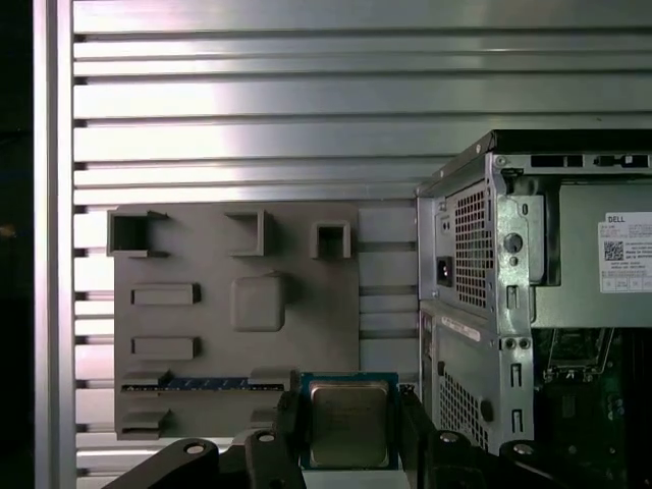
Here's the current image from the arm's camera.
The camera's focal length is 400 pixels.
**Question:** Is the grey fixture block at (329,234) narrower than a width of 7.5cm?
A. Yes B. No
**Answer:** A

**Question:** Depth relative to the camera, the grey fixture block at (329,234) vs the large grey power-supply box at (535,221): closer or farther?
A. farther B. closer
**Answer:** A

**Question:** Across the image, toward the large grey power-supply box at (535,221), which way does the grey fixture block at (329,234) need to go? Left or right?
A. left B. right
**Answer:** B

